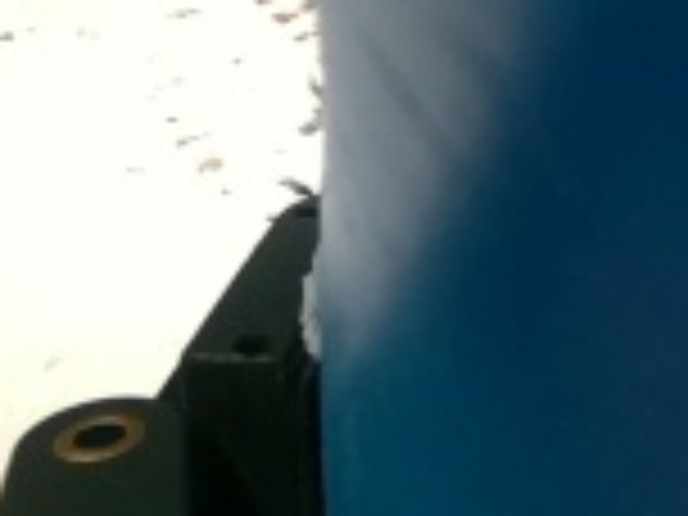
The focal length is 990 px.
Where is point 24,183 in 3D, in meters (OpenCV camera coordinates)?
(-0.066, -0.016, 0.224)

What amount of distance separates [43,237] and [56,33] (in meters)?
0.075

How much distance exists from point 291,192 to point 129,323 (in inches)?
1.76

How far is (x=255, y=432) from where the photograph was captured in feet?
0.268

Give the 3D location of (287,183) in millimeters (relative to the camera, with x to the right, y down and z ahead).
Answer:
(-11, -16, 219)

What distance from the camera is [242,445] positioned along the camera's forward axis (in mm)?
82

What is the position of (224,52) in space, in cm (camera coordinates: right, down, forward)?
(-2.9, -5.2, 25.6)

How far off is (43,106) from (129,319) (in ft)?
0.240

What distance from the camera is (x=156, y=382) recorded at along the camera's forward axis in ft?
0.602

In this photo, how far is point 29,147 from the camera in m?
0.232

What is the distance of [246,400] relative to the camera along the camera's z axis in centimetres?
8.2

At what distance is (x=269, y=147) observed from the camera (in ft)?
0.747

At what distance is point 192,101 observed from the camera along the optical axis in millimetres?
242

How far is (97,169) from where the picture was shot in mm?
226

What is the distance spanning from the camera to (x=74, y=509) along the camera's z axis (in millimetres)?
71
